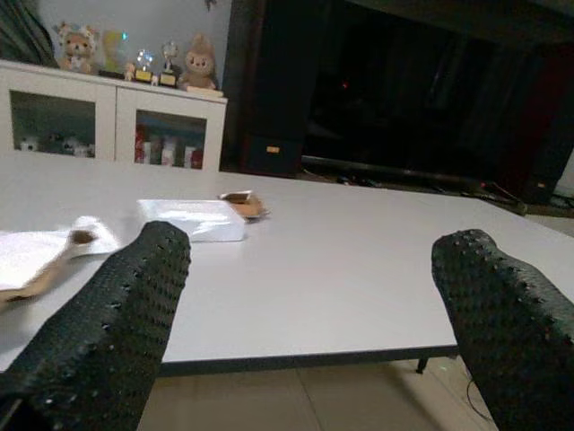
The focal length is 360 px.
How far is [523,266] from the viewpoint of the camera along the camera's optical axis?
7.5 centimetres

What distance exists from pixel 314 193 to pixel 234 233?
398 mm

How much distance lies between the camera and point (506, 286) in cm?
7.3

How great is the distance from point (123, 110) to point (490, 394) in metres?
1.292

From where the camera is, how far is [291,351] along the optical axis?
0.342 metres

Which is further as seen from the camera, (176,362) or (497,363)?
(176,362)

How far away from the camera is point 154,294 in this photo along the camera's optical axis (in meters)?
0.077

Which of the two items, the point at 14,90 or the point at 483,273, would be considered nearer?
the point at 483,273

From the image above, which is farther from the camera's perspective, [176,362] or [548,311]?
[176,362]

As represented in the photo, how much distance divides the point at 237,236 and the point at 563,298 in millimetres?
506

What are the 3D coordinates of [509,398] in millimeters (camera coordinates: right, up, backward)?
(44, -37, -71)

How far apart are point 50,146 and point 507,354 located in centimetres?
140.5

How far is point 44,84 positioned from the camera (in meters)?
1.091

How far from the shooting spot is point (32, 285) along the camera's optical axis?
1.143 feet

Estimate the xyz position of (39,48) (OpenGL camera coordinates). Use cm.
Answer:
(-89.0, 59.2, -130.4)

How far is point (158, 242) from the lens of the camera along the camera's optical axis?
0.085 metres

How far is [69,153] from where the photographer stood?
4.023ft

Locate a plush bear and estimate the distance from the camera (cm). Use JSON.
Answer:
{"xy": [75, 46], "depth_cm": 127.7}
